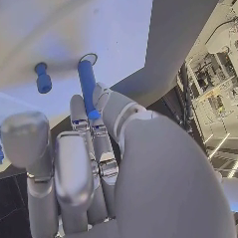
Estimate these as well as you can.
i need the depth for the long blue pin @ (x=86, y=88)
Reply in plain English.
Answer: Looks like 0.134 m.
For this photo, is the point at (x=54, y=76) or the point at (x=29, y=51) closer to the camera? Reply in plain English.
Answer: The closer one is the point at (x=29, y=51).
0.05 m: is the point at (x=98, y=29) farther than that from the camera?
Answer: yep
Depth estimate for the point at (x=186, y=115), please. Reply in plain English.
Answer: 0.628 m from the camera.
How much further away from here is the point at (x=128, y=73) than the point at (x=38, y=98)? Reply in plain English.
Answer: Just about 0.093 m.
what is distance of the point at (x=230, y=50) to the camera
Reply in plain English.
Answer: About 2.056 m from the camera.
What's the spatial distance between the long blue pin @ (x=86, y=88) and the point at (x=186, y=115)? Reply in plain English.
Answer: They're about 0.620 m apart.
